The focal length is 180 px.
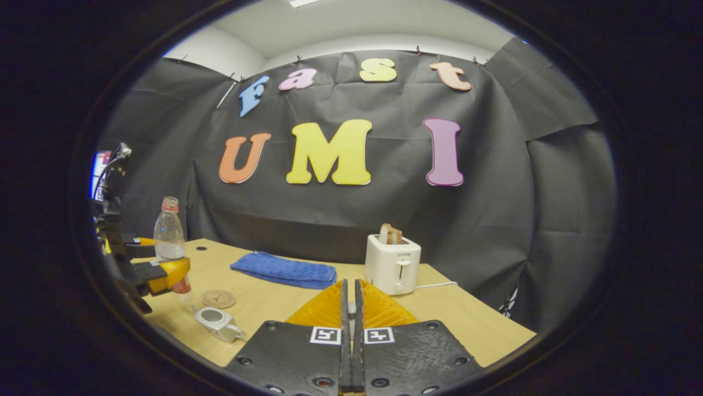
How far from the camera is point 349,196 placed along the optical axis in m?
0.65

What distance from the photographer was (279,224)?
0.67 m

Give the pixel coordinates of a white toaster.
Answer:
[393,264]

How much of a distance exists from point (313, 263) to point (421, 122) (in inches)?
29.81

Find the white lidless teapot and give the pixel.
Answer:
[218, 323]

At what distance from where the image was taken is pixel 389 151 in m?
0.63

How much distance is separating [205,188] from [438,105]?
4.090ft

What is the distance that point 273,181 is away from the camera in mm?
703

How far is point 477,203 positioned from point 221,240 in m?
1.17

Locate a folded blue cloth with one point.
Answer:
(284, 270)

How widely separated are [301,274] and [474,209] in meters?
0.64

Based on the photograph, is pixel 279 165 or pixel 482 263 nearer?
pixel 482 263

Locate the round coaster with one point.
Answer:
[218,298]

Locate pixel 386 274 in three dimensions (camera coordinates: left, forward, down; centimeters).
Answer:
(-8.2, 40.2, 20.6)

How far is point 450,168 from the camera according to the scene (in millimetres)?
552

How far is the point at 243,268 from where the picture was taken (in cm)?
45.3

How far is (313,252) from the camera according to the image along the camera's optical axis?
663mm

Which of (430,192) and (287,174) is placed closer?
(430,192)

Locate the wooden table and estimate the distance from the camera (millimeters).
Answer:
(450, 313), 284 millimeters

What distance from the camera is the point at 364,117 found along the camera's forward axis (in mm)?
672

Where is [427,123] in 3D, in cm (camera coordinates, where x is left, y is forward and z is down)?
(-28.7, 58.2, -34.1)
